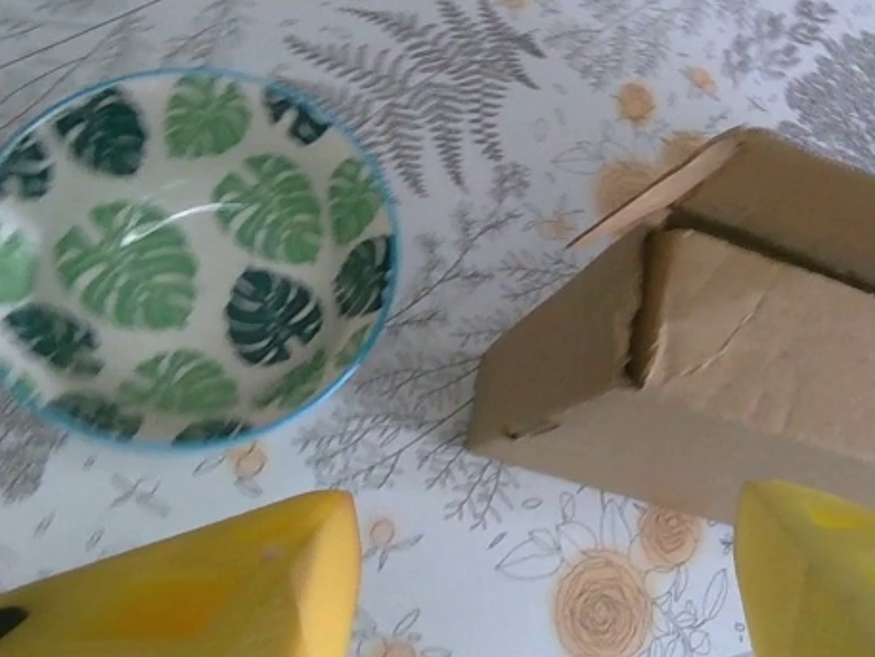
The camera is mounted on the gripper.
Operator: From the jaws, how far left or right is the leaf-patterned bowl near (175, 259)?
Robot: Close to 13.0 centimeters left.
Operator: How far does the arm still need to advance before the fingertips are even with the leaf-patterned bowl near (175, 259)?
Robot: Around 16.6 centimeters forward.
